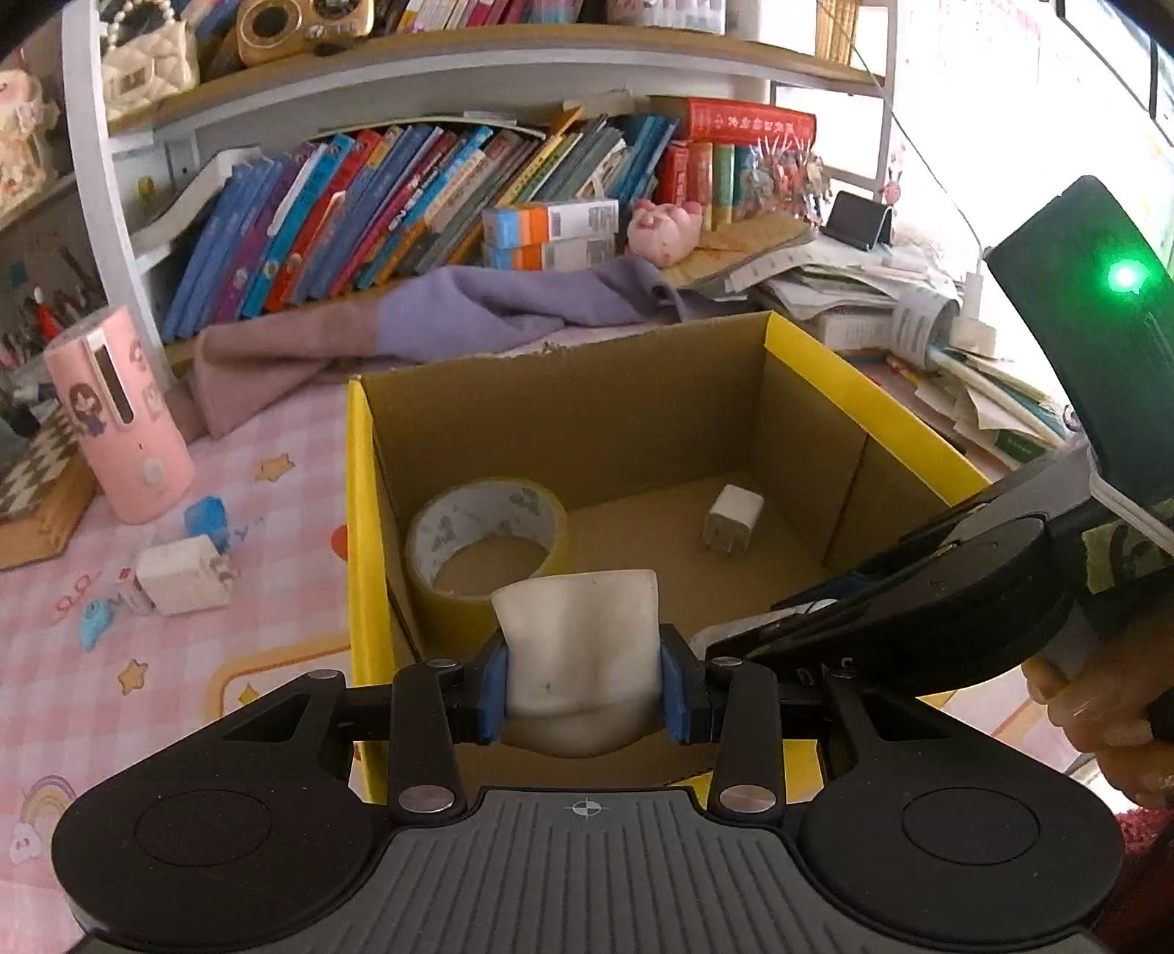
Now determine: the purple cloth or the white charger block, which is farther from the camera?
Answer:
Given the purple cloth and the white charger block, the farther one from the lens is the purple cloth.
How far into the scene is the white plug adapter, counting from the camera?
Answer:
The white plug adapter sits 30.8 centimetres from the camera.
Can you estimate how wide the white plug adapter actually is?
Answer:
Measured across, the white plug adapter comes to 2.9 centimetres.
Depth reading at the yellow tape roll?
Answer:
Looking through the camera, the yellow tape roll is about 32.2 centimetres away.
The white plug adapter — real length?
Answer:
Measured along its longest side, the white plug adapter is about 4.1 centimetres.
